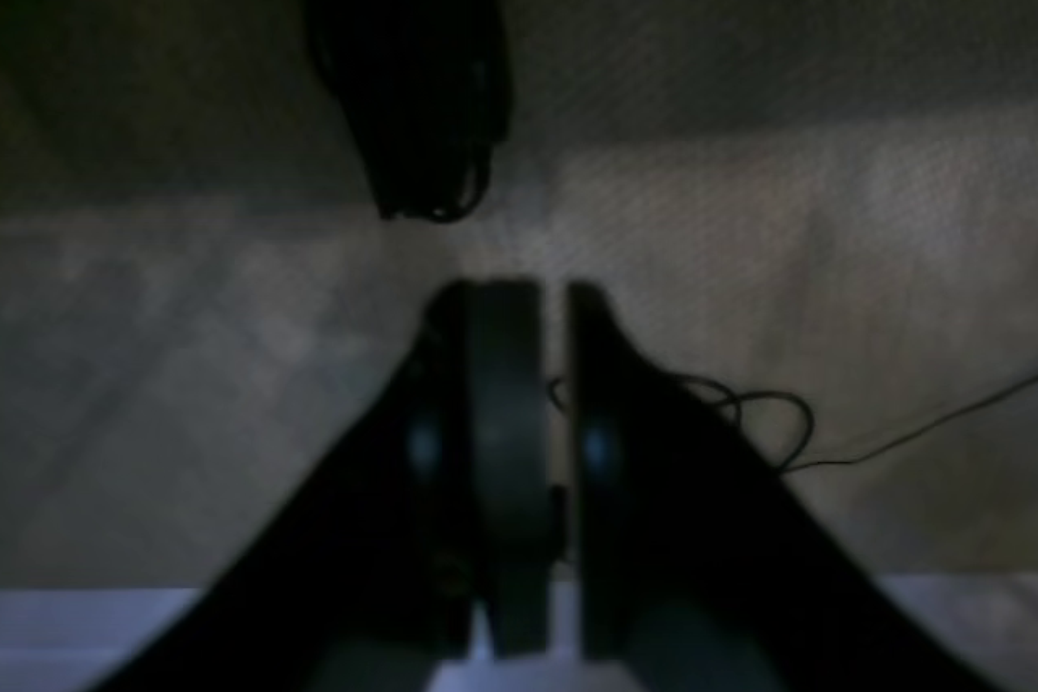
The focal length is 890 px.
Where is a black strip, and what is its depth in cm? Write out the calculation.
Location: (407, 25)
Edges: (306, 34), (498, 1)
Size in pixels = sqrt((498 - 306)^2 + (34 - 1)^2) = 195 px
Physical size ≈ 12.5 cm
Distance = focal length * physical size / size in pixels = 890 * 12.5 / 195 = 57.1 cm
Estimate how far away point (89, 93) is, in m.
0.642
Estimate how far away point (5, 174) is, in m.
0.698
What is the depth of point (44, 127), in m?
0.664
